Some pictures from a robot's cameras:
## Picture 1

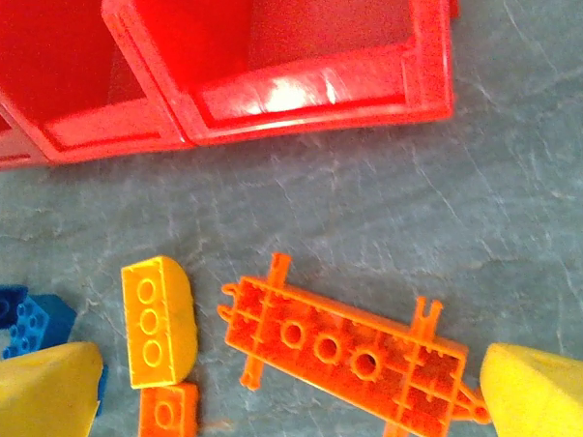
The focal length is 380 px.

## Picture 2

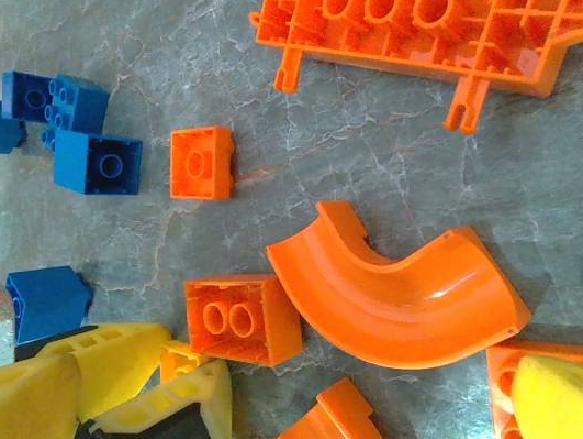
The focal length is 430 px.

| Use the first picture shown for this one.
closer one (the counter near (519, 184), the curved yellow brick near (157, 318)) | counter |
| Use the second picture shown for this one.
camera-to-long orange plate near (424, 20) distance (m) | 0.116 |
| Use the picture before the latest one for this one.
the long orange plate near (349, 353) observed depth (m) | 0.151 |
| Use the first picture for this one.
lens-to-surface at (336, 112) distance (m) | 0.149 |
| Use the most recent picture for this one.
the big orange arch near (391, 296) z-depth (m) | 0.136 |
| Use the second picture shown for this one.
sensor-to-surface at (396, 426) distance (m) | 0.151 |
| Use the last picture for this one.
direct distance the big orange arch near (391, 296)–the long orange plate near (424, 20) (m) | 0.082 |
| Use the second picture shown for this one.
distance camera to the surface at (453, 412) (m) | 0.138 |
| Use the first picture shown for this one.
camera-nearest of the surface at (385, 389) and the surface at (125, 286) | surface at (385, 389) |
